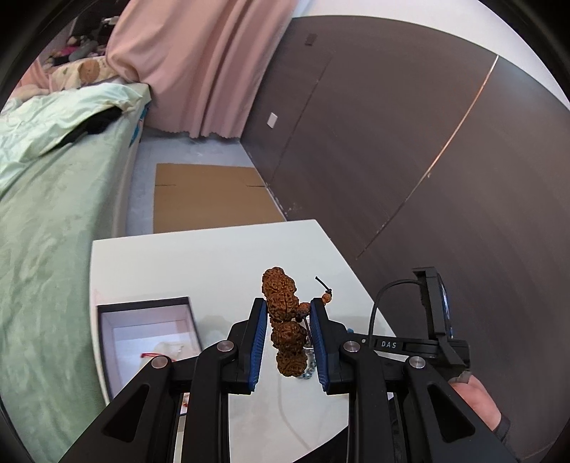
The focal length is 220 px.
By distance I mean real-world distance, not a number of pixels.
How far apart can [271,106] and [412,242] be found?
1208 mm

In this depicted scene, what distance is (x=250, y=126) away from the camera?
1.499 m

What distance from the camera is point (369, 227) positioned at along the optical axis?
2.492 ft

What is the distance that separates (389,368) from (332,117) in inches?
39.72

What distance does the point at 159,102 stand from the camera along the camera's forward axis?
1.028 meters

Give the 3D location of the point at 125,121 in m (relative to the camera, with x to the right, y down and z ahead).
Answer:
(-0.570, -0.446, 0.519)

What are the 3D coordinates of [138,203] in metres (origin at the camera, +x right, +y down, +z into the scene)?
(-0.715, -0.214, 0.866)

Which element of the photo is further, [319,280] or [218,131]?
[218,131]

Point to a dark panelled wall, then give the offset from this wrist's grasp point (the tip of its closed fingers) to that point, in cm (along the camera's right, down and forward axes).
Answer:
(409,150), offset (40.1, -35.4, 45.4)

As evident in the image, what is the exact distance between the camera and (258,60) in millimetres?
1095

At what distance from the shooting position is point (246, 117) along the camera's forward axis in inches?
57.63

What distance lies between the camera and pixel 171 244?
30.1 centimetres

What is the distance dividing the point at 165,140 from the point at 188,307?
5.324ft

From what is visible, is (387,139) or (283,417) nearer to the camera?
(283,417)

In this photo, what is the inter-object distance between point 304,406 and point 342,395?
59 millimetres

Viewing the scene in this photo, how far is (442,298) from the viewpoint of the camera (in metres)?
0.191

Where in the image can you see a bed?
[53,228]

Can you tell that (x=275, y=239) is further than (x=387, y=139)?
No

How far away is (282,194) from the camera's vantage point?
121.0 centimetres
